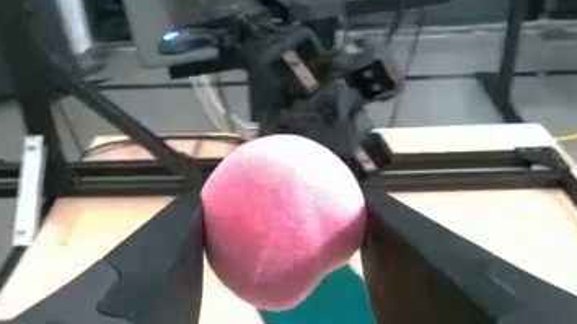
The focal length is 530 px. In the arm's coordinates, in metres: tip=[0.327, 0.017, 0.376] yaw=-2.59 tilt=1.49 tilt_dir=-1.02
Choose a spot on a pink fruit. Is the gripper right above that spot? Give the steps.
Pink fruit: at (281, 220)
Where the gripper would land: (289, 212)
Error right in the picture ≈ -0.002 m
Error up in the picture ≈ -0.011 m
Picture right, in the arm's axes = (cos(yaw), sin(yaw)) = (cos(-2.59), sin(-2.59)) = (-0.852, -0.524)
Picture up, in the arm's axes = (-sin(yaw), cos(yaw)) = (0.524, -0.852)
Move = error right × picture right + error up × picture up = -0.002 × (-0.852, -0.524) + (-0.011) × (0.524, -0.852) = (-0.004, 0.010) m
Target = tip + move = (0.327, 0.017) + (-0.004, 0.010) = (0.323, 0.027) m
Distance to move = √((-0.004)² + 0.010²) = 0.011 m
Lined up (within 0.02 m)? 0.011 < 0.02, so yes
